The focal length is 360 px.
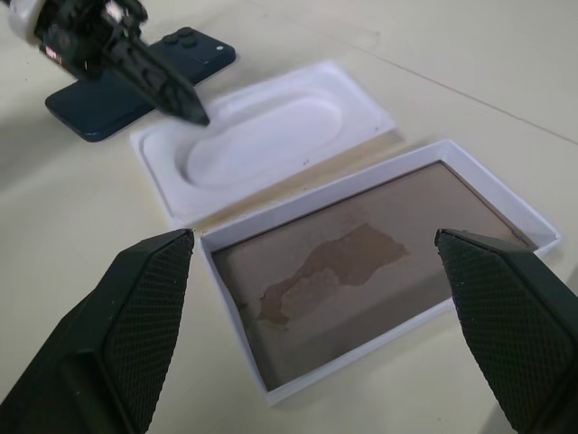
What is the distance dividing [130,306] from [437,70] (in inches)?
12.89

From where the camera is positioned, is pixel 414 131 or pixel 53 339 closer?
pixel 53 339

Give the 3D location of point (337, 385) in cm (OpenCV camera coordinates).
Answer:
(2.4, 7.6, 15.9)

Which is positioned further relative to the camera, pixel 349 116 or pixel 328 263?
pixel 349 116

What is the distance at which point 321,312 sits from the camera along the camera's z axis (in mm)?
182

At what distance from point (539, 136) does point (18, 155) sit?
39.2 cm

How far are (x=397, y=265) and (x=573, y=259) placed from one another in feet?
0.310

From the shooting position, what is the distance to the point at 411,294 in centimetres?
18.5

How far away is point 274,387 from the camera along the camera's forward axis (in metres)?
0.159

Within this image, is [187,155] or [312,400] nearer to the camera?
[312,400]

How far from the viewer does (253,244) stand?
0.209 meters

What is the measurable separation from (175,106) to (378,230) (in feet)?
0.551

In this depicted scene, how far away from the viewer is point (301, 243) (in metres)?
0.208

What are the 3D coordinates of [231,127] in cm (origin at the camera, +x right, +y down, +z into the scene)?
(-4.1, -7.0, 27.7)

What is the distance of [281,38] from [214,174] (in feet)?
0.652

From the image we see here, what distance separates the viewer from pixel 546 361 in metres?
0.060

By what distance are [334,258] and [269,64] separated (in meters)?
0.217

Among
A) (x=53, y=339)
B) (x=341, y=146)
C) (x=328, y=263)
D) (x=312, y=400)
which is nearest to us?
(x=53, y=339)

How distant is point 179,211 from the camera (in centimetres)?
23.0

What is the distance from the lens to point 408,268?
194 millimetres

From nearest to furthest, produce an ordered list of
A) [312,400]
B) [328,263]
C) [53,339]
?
[53,339]
[312,400]
[328,263]

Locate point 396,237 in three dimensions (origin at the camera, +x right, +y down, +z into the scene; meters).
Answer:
(0.065, 0.012, 0.207)

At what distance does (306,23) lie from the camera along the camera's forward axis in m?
0.382
